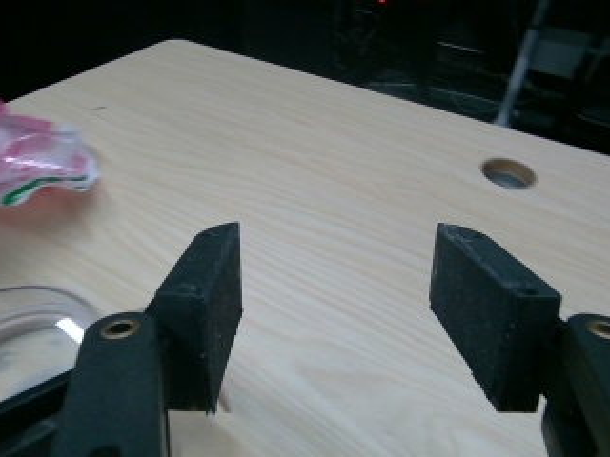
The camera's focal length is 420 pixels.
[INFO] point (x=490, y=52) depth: 1818mm
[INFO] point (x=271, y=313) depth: 277mm
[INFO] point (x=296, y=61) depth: 1623mm
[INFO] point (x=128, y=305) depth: 282mm
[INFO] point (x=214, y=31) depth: 1502mm
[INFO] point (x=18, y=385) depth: 171mm
